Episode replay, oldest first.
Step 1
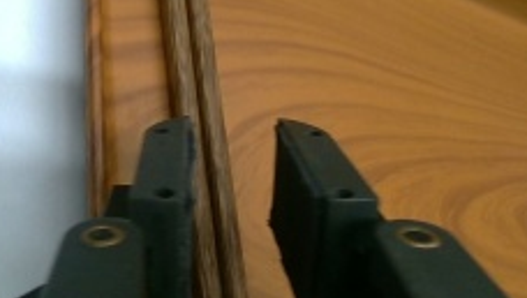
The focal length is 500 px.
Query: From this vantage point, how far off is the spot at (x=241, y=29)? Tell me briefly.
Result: The depth of the spot at (x=241, y=29) is 15.5 cm.
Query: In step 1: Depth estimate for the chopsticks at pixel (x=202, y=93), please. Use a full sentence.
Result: Seen from the camera, the chopsticks at pixel (x=202, y=93) lie at a depth of 13.2 cm.
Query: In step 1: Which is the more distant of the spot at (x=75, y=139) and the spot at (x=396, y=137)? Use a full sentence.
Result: Of the spot at (x=75, y=139) and the spot at (x=396, y=137), the one sitting further away is the spot at (x=396, y=137).
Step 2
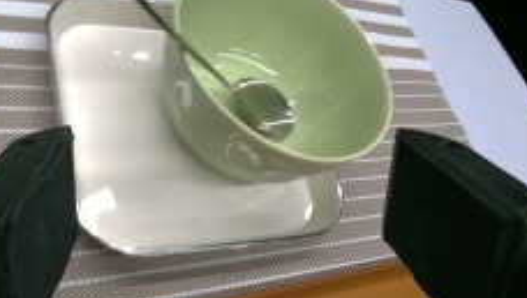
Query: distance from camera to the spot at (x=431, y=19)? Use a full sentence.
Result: In this image, the depth of the spot at (x=431, y=19) is roughly 48.1 cm.
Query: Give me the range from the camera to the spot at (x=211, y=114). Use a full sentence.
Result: The range from the camera to the spot at (x=211, y=114) is 21.1 cm.
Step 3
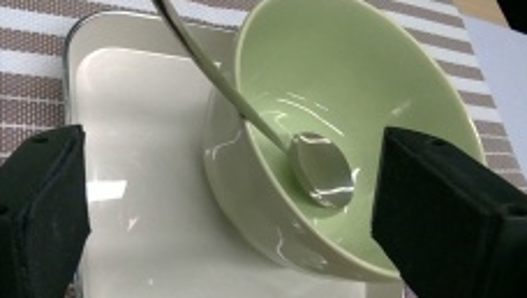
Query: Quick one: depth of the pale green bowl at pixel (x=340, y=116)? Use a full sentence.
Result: The z-distance from the camera to the pale green bowl at pixel (x=340, y=116) is 25.0 cm.
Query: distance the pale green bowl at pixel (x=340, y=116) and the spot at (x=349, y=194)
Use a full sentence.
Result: A string stretched from the pale green bowl at pixel (x=340, y=116) to the spot at (x=349, y=194) would measure 3.8 cm.
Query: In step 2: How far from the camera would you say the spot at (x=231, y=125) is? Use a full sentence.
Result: The range from the camera to the spot at (x=231, y=125) is 20.7 cm.
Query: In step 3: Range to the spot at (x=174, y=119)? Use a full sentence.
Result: The camera is separated from the spot at (x=174, y=119) by 22.6 cm.
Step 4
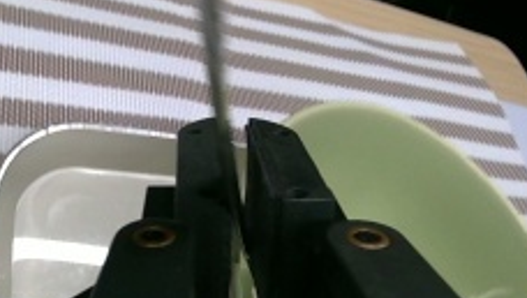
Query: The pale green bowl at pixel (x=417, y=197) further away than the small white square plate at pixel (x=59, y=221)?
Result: yes
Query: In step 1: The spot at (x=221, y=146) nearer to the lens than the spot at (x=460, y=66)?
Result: yes
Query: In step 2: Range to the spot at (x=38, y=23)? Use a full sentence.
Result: From where the picture was taken, the spot at (x=38, y=23) is about 26.2 cm away.
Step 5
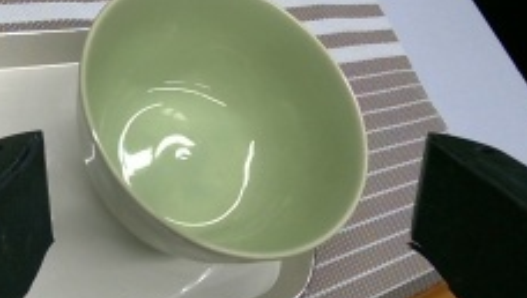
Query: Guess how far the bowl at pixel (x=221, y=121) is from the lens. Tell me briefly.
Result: The bowl at pixel (x=221, y=121) sits 24.9 cm from the camera.
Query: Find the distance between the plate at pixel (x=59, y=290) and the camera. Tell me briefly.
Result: The plate at pixel (x=59, y=290) sits 18.8 cm from the camera.
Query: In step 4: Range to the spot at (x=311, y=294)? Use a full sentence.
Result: The spot at (x=311, y=294) appears at a camera distance of 8.4 cm.
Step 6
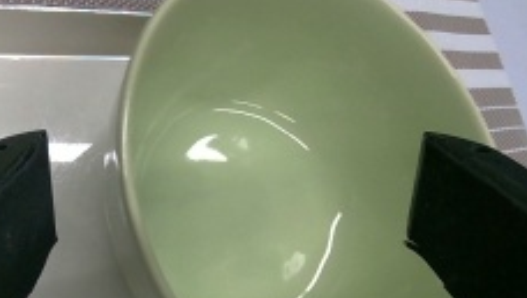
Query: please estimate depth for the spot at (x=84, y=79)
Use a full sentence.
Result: From where the picture was taken, the spot at (x=84, y=79) is about 16.7 cm away.
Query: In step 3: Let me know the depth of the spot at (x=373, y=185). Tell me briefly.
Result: The depth of the spot at (x=373, y=185) is 24.7 cm.
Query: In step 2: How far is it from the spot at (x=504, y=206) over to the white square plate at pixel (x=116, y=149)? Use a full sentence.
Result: The actual distance between the spot at (x=504, y=206) and the white square plate at pixel (x=116, y=149) is close to 19.8 cm.
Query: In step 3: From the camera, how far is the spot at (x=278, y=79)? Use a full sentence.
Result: The distance from the camera to the spot at (x=278, y=79) comes out to 23.5 cm.
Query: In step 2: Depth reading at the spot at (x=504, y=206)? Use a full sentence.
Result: The spot at (x=504, y=206) appears at a camera distance of 8.0 cm.
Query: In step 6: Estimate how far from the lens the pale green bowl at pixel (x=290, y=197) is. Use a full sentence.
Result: From where the picture was taken, the pale green bowl at pixel (x=290, y=197) is about 19.4 cm away.
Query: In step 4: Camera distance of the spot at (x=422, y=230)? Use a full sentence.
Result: Looking through the camera, the spot at (x=422, y=230) is about 18.2 cm away.
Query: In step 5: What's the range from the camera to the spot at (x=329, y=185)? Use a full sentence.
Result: The camera is separated from the spot at (x=329, y=185) by 21.4 cm.
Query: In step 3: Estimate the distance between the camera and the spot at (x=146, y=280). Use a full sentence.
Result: Judging by eye, the spot at (x=146, y=280) is 18.5 cm from the camera.
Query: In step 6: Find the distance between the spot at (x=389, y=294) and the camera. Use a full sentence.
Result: The spot at (x=389, y=294) has a depth from the camera of 16.2 cm.
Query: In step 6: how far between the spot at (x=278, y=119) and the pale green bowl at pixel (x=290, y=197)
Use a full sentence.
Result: The distance of the spot at (x=278, y=119) from the pale green bowl at pixel (x=290, y=197) is about 3.2 cm.
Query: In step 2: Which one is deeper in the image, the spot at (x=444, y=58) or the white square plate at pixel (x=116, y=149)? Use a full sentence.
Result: From the camera's viewpoint, the farther of the white square plate at pixel (x=116, y=149) and the spot at (x=444, y=58) is the spot at (x=444, y=58).
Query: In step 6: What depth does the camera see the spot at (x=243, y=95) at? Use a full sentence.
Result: The estimated depth of the spot at (x=243, y=95) from the camera is 17.3 cm.
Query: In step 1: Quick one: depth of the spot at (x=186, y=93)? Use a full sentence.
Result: The camera is separated from the spot at (x=186, y=93) by 12.9 cm.
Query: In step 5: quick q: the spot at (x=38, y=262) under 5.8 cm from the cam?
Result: no
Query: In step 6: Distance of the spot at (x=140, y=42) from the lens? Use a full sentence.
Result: The distance between the lens and the spot at (x=140, y=42) is 10.5 cm.
